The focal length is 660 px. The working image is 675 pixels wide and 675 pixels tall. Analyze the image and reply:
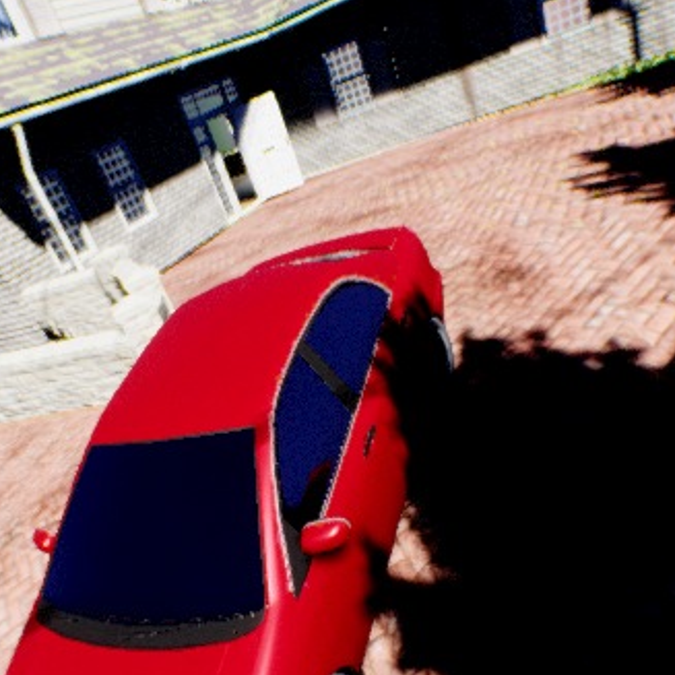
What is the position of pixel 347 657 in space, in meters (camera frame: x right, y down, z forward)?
(0.05, 1.64, 3.16)

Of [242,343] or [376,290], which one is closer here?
[242,343]

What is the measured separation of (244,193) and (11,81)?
10088 millimetres

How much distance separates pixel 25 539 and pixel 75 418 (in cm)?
217

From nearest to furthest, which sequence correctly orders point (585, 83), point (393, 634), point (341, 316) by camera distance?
point (393, 634), point (341, 316), point (585, 83)

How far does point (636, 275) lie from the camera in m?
5.98

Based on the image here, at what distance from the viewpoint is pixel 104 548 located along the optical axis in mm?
3472

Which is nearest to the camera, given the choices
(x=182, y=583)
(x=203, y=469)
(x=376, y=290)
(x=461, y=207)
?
(x=182, y=583)

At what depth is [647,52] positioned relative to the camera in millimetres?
15251

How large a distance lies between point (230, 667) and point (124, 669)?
0.60 meters

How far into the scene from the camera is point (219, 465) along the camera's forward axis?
3379 mm

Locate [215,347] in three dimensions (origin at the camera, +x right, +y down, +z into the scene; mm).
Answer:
(-757, 82, 4069)

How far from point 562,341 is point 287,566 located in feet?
11.1

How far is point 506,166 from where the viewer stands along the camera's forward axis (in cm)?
1046

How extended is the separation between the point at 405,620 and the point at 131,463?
189 cm

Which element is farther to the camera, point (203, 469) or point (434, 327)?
point (434, 327)

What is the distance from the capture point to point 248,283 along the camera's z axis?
4.69 metres

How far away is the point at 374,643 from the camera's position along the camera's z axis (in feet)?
12.3

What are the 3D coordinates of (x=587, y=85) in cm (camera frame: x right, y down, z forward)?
(514, -506, 1535)

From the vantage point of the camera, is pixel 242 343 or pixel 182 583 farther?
pixel 242 343

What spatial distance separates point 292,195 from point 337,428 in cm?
1464

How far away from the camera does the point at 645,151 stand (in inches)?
339

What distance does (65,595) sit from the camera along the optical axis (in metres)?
3.48
